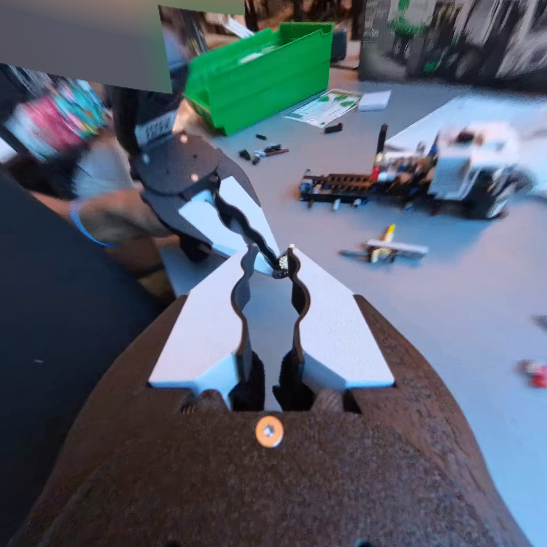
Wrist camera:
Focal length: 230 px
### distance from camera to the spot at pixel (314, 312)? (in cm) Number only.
8.6

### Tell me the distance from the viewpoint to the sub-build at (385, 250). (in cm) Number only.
22.5

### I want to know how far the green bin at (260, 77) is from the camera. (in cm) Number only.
43.9

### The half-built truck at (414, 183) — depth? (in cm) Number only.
24.1

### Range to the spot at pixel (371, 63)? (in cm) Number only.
47.8

